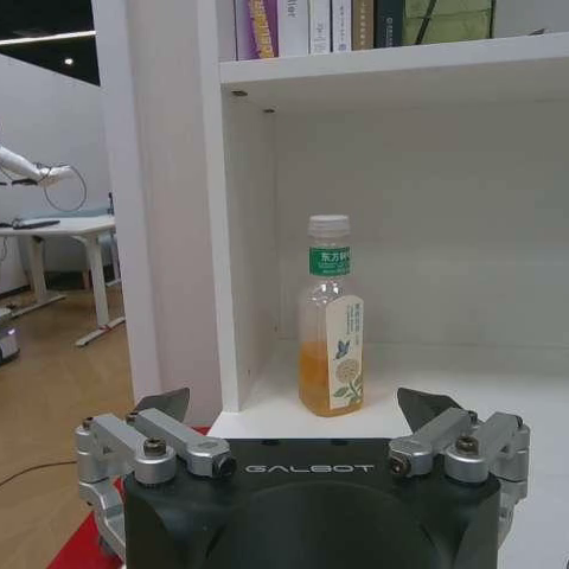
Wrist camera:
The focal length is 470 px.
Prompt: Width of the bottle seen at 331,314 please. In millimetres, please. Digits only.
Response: 64

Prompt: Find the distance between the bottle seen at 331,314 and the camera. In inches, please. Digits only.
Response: 17.8

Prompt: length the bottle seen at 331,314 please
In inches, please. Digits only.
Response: 7.9

